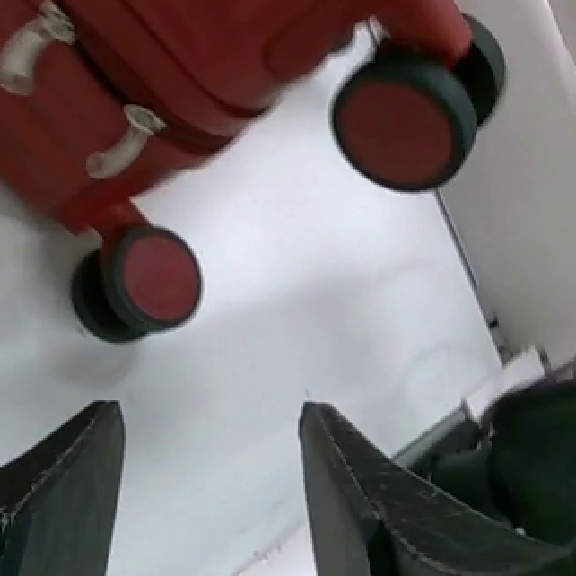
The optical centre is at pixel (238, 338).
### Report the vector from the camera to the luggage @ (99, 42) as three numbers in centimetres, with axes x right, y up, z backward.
(-5.1, 10.9, -25.7)

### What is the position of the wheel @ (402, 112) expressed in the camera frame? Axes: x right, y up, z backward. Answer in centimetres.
(5.9, 8.1, -25.2)

